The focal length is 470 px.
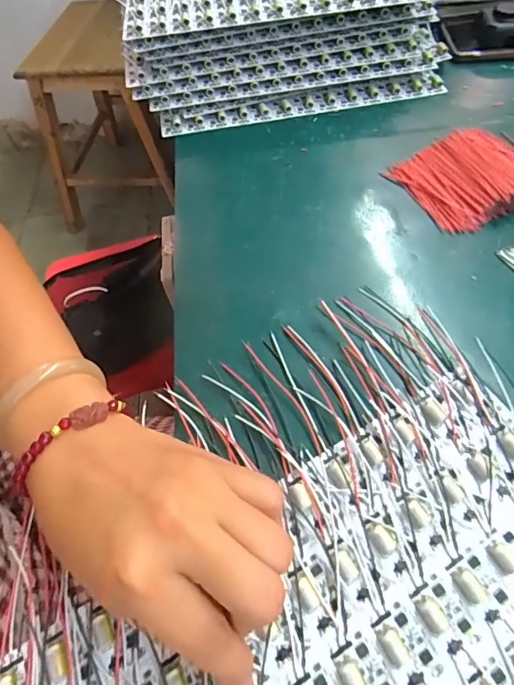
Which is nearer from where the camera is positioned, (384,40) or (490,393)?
(490,393)

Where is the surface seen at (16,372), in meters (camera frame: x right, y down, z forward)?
(-0.127, 0.014, 0.247)

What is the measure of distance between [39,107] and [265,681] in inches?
45.96

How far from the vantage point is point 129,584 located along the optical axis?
0.595 feet

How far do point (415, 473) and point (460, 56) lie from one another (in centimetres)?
43.0

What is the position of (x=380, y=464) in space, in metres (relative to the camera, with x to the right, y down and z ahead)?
(0.067, 0.064, 0.274)

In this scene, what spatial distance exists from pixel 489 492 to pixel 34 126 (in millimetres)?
1679

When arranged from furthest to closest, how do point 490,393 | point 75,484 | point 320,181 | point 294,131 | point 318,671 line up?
point 294,131 > point 320,181 > point 490,393 > point 318,671 > point 75,484

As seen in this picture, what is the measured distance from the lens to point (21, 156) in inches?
61.39

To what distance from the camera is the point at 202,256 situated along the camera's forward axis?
1.165ft

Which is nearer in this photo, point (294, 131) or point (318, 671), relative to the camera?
point (318, 671)

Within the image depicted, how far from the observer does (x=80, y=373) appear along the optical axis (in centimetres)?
25.7

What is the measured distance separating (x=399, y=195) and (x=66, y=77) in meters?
0.90

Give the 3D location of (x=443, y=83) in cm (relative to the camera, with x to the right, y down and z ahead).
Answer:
(18.8, -26.3, 44.5)

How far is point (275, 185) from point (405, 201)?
10.8 cm

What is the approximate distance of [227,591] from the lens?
0.638 feet

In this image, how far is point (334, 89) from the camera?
0.44m

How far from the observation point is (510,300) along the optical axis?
12.74 inches

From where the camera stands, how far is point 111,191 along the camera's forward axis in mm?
1473

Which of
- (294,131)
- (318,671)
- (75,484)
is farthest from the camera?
(294,131)

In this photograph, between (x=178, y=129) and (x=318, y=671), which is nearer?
(x=318, y=671)

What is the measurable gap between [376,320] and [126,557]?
0.688 ft

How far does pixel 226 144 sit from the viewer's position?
1.407 feet
